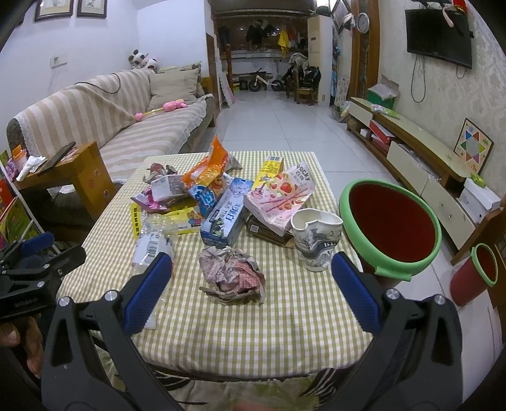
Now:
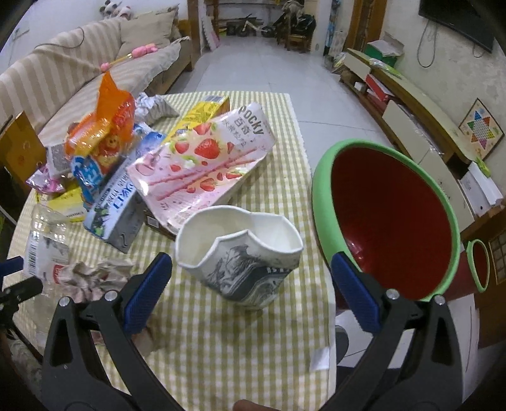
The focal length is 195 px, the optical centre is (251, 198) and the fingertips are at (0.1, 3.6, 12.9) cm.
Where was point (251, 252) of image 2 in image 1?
[319, 231]
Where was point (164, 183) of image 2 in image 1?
[268, 203]
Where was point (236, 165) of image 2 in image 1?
[299, 197]
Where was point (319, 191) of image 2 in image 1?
[345, 212]
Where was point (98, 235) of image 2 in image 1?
[217, 235]
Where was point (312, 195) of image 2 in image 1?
[341, 215]
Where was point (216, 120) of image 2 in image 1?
[286, 172]
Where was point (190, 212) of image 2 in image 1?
[282, 219]
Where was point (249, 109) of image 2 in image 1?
[301, 166]
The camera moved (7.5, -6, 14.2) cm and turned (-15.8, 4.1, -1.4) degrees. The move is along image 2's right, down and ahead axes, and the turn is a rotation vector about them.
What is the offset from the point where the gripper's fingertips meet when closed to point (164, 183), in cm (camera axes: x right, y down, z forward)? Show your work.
Match in image 1: (268, 203)
Lens distortion: small
With the camera's turn undone = (268, 203) rotated by (15.8, -4.1, 1.4) degrees = (255, 149)
Disparity in x = 255 - 164 = 91 px
Pixels from centre = 255 - 251 = 4 px
Depth = (focal length · move right - pixels from centre · move ahead) / disparity = (195 · 7.5 - 4 · 14.2) / 91 = (1462.5 - 56.8) / 91 = 1405.7 / 91 = 15.4 cm
Right of the camera ≈ -7.4 cm
Down from the camera ≈ -1.3 cm
Offset = (right, down, depth) - fingertips = (-7.4, -1.3, 15.4) - (0.1, 3.6, 12.9) = (-7.5, -4.9, 2.5) cm
Between the fingers? no
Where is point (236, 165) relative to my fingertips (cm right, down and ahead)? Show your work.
Match in image 1: (299, 197)
Lens distortion: small
With the camera's turn undone = (299, 197) rotated by (15.8, -4.1, 1.4) degrees = (287, 143)
Disparity in x = 287 - 236 = 51 px
Pixels from centre = 287 - 251 = 36 px
Depth = (focal length · move right - pixels from centre · move ahead) / disparity = (195 · 7.5 - 36 · 14.2) / 51 = (1462.5 - 511.2) / 51 = 951.3 / 51 = 18.7 cm
Right of the camera = (x - centre x) · depth / focal length = (236 - 251) · 18.7 / 195 = -1.4 cm
Down from the camera = (y - centre y) · depth / focal length = (165 - 198) · 18.7 / 195 = -3.2 cm
Offset = (right, down, depth) - fingertips = (-1.4, -3.2, 18.7) - (0.1, 3.6, 12.9) = (-1.5, -6.8, 5.8) cm
Between the fingers? no
